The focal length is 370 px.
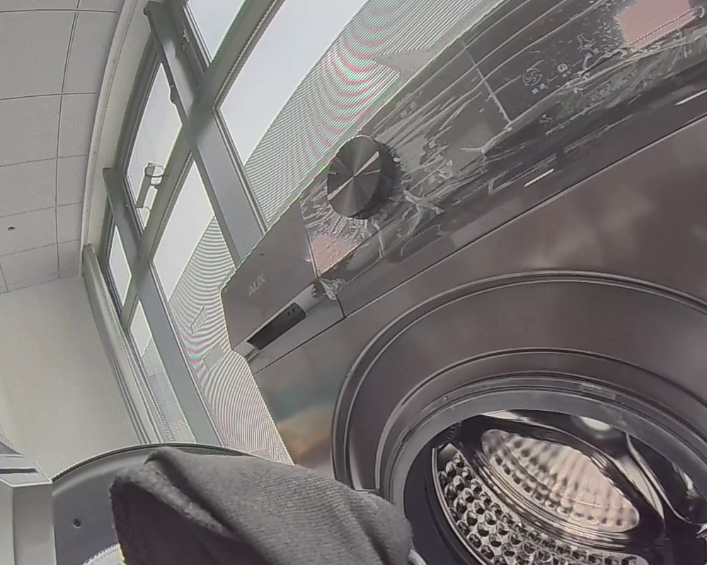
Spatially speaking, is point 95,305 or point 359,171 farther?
point 95,305

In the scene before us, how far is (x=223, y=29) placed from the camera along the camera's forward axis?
5.061ft

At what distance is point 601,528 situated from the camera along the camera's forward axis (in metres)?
0.39

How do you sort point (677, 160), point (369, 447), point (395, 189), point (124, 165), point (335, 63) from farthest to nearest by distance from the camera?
point (124, 165), point (335, 63), point (369, 447), point (395, 189), point (677, 160)

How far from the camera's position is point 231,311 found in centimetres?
45.4

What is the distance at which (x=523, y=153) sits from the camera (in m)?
0.19

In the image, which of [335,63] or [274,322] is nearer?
[274,322]

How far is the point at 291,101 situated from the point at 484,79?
4.214ft

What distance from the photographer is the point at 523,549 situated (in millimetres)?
363

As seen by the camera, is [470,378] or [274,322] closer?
[470,378]

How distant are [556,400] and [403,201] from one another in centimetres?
16.4

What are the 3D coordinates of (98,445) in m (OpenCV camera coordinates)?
(-2.485, 1.457, 2.887)

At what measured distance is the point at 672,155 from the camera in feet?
0.47

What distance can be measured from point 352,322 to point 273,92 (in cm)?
137.1

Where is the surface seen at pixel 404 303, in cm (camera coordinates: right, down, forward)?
(3.7, 1.5, 27.1)

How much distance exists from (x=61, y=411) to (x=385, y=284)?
4.04 meters

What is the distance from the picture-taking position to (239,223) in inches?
57.78

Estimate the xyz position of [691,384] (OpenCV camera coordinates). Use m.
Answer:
(0.187, 0.048, 0.151)

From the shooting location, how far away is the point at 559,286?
0.640 feet

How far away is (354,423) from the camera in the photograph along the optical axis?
0.34 meters

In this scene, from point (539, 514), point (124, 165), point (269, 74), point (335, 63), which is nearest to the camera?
point (539, 514)

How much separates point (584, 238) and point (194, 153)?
5.564 feet

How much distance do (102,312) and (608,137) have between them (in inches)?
162.08
